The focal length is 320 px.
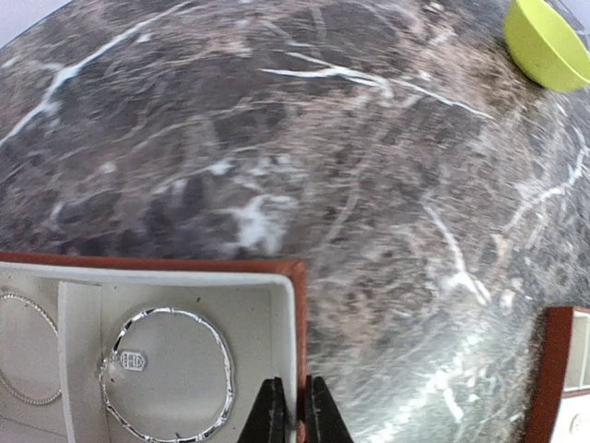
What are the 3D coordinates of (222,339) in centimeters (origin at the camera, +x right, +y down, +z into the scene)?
(-2.8, 5.0, 12.8)

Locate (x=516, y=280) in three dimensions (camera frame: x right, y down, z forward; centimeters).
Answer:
(14.9, 3.7, 16.6)

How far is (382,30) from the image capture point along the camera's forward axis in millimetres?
199

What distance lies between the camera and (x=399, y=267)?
0.16 m

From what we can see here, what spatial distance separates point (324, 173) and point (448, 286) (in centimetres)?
9.3

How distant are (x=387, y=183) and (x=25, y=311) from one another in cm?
20.4

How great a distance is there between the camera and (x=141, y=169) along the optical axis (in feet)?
0.49

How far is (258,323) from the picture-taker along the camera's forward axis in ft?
0.42

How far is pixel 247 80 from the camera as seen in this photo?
0.17m

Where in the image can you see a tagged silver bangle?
[175, 312]

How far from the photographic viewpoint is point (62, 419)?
0.11 metres

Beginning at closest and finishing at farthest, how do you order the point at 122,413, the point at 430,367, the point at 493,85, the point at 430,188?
the point at 122,413
the point at 430,367
the point at 430,188
the point at 493,85

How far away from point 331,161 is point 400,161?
4.2cm

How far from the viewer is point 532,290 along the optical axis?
166 millimetres

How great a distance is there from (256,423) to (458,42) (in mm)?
292

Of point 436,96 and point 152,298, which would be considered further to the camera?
point 436,96

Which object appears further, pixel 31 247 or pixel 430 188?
pixel 430 188

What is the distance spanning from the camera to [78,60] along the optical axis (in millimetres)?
159
